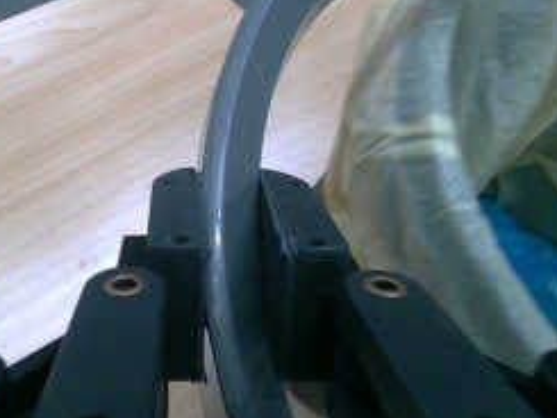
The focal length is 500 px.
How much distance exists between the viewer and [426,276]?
16.1 centimetres

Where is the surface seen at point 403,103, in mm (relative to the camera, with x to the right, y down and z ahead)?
(41, -35, 177)

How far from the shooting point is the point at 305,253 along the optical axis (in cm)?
8.1

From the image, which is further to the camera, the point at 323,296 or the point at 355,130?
the point at 355,130

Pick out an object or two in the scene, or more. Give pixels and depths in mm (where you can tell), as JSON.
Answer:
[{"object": "grey ring", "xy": [233, 160]}, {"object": "yellow bag", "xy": [489, 101], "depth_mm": 259}]

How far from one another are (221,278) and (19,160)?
362 mm

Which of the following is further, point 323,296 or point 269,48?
point 269,48

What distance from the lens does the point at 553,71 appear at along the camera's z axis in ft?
0.896

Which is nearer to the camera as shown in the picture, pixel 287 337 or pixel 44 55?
pixel 287 337

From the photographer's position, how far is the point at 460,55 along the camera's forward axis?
0.230 metres

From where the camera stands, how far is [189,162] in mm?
438

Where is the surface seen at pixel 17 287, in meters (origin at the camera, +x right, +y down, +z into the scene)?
(-0.199, 0.060, 0.348)

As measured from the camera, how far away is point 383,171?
17.4 centimetres

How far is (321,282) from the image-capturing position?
8.3cm

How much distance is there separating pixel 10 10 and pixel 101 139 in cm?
98.8

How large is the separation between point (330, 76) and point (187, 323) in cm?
47.9

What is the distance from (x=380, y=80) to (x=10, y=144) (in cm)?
32.9

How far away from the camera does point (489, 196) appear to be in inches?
15.56
